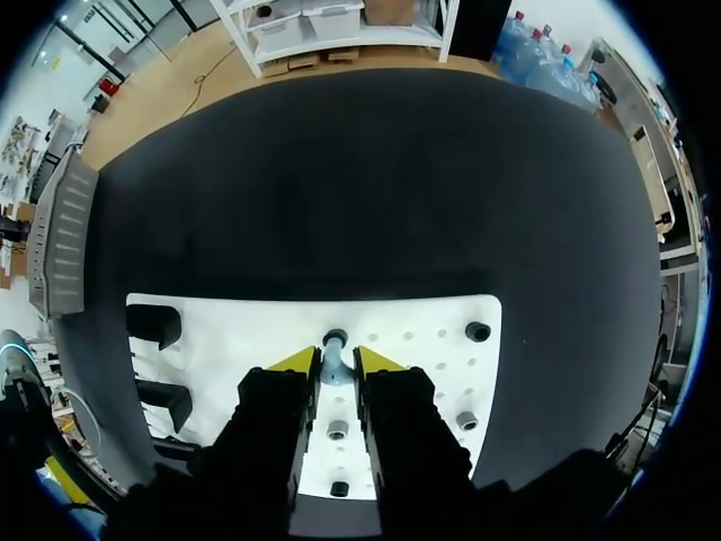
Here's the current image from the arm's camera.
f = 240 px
Between pixel (490, 282) and the small pale earbud seen at (335, 363), what's closest to the camera? Use a full sentence. From the camera's viewpoint, the closer of pixel (490, 282) and the small pale earbud seen at (335, 363) is the small pale earbud seen at (335, 363).
Pixel (470, 437) — depth (cm)? Tell me briefly. The range from the camera to pixel (470, 437) is 11.2 centimetres.
How far into the scene is pixel (207, 274), counting from the camera (cm)? Use a full sentence. Relative to the camera, pixel (207, 274) sits at a depth of 14.9 centimetres.
please estimate depth for pixel (543, 303)
(Unit: cm) Tell me briefly. The camera sees pixel (543, 303) at a depth of 12.2 centimetres.
Tell me how far it is between the small pale earbud seen at (335, 363) and pixel (490, 282). (Unit: cm) Use a full sentence. Between the small pale earbud seen at (335, 363) and pixel (490, 282), the distance is 10.5 centimetres.
Give me the direct distance from pixel (267, 170) to pixel (207, 274). (Unit: cm) Tell me briefly. From pixel (267, 170) to pixel (207, 274) it is 8.5 centimetres.
